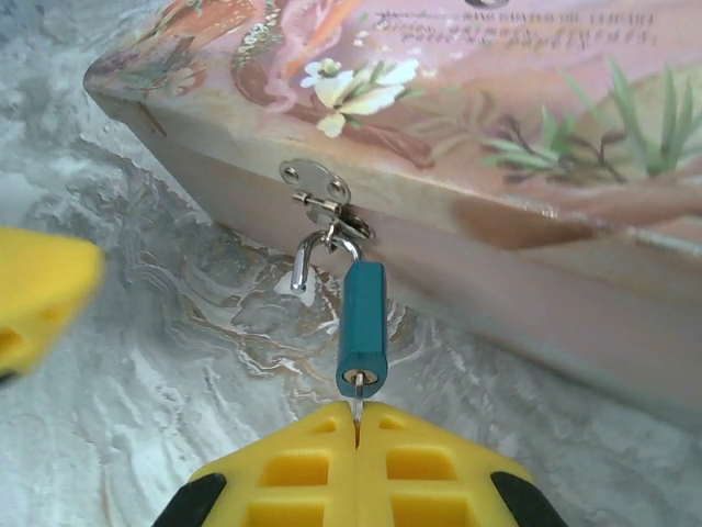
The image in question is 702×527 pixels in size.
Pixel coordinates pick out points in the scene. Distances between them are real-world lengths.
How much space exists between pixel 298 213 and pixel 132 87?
73mm

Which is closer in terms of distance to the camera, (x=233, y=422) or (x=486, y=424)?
(x=486, y=424)

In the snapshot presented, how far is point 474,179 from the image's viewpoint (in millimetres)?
87

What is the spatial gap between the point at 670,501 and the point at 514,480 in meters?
0.092

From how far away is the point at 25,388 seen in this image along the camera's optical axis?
0.205 m

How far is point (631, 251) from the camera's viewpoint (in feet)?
0.242

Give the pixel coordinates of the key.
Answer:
(357, 406)

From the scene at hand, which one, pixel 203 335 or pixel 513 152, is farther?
pixel 203 335

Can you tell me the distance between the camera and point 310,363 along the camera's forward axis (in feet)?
0.556

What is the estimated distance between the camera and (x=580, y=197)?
0.078m

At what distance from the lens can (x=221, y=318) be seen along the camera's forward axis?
19.4 cm

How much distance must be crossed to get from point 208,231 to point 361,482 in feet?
0.620

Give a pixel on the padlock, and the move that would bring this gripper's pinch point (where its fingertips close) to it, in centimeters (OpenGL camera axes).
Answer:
[361, 324], offset (0.1, 2.2, 0.1)

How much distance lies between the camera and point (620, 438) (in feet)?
0.419

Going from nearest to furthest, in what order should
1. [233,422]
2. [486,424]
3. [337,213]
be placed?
1. [337,213]
2. [486,424]
3. [233,422]

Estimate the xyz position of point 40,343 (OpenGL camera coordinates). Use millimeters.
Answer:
(-82, -21, -111)

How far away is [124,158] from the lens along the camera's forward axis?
28.8 cm

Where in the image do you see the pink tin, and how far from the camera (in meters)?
(516,99), 0.095 meters

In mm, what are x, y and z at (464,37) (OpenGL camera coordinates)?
(30, 60, -112)

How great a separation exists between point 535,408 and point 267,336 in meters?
0.107

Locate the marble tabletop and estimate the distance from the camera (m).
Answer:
[132, 384], 0.189 m
